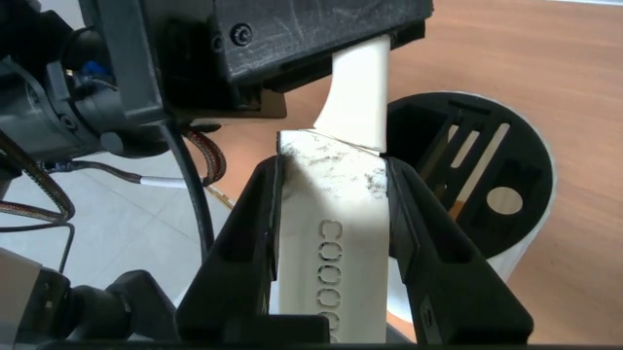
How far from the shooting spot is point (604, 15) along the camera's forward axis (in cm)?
51.5

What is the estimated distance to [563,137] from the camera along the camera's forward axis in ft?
1.377

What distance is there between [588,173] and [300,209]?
43.3 cm

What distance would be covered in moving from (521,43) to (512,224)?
0.495 metres

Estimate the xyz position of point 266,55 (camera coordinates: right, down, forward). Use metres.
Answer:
(-0.015, -0.042, 0.113)

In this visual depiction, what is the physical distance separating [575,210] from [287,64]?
413mm

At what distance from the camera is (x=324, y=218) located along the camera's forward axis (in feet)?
0.406

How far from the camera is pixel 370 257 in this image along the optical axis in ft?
0.401

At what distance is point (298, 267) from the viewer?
0.412 feet

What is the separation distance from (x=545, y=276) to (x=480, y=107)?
22.7 centimetres

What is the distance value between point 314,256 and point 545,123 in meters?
0.463

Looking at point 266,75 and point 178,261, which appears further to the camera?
point 178,261

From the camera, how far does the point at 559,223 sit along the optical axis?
36.5 cm

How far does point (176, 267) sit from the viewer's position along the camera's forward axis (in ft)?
4.145

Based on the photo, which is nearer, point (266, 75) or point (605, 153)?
point (266, 75)

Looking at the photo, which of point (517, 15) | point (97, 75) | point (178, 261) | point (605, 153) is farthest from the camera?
point (178, 261)

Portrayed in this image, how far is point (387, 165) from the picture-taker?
0.400 feet

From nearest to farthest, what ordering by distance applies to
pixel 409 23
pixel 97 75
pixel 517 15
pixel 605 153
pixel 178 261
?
1. pixel 409 23
2. pixel 97 75
3. pixel 605 153
4. pixel 517 15
5. pixel 178 261

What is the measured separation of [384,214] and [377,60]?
0.193ft

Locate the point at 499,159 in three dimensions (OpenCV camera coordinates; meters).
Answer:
(0.128, -0.009, 0.213)

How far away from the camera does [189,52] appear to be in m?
0.111

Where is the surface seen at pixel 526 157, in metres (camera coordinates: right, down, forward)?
(0.142, -0.010, 0.208)

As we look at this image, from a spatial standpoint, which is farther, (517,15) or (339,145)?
(517,15)
